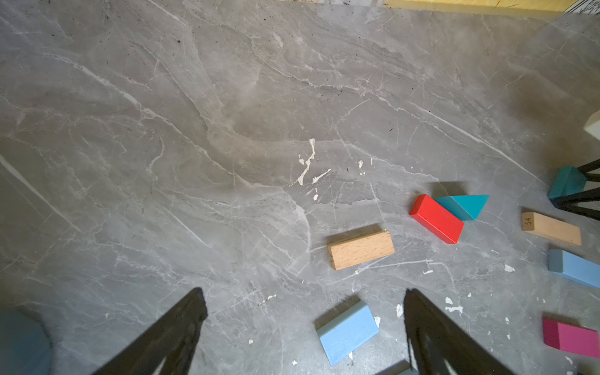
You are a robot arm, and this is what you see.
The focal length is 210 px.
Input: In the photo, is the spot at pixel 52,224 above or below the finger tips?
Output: In the photo, the spot at pixel 52,224 is above the finger tips.
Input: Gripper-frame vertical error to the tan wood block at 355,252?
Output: It's 8.3 cm down in the gripper's frame.
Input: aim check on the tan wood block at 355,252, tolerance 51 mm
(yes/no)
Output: no
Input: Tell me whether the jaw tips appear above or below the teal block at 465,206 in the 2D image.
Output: The jaw tips appear below the teal block at 465,206 in the 2D image.
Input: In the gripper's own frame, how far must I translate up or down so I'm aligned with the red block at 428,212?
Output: You'd move 6.0 cm down.
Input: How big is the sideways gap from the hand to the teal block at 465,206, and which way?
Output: I'd say 20.0 cm right.
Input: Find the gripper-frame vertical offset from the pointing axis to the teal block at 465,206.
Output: It's 4.9 cm down.
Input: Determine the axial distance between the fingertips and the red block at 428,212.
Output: Around 15.4 cm to go.
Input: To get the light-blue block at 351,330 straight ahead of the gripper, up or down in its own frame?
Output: Shift down.
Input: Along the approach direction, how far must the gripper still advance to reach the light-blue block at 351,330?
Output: Approx. 6.7 cm.
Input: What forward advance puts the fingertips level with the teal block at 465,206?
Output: Close to 15.2 cm.
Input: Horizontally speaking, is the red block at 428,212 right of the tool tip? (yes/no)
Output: yes
